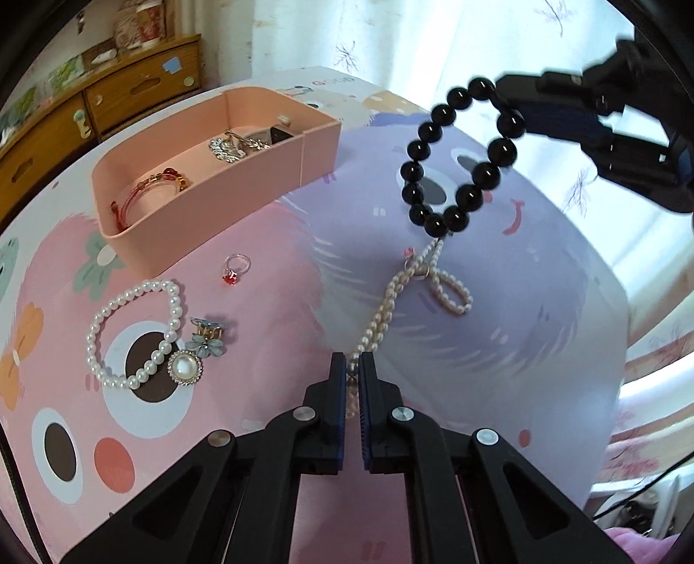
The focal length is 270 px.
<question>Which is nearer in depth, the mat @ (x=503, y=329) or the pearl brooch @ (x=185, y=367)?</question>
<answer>The pearl brooch.</answer>
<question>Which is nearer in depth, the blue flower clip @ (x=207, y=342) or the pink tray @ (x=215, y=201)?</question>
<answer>The blue flower clip.</answer>
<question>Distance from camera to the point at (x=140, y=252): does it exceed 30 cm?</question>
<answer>No.</answer>
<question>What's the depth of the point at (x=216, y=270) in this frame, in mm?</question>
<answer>Approximately 155 mm.</answer>
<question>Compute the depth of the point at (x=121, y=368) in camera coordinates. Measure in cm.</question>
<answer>Approximately 11.2 cm.</answer>
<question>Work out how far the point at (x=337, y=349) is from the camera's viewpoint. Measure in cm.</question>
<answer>Approximately 14.3 cm.</answer>
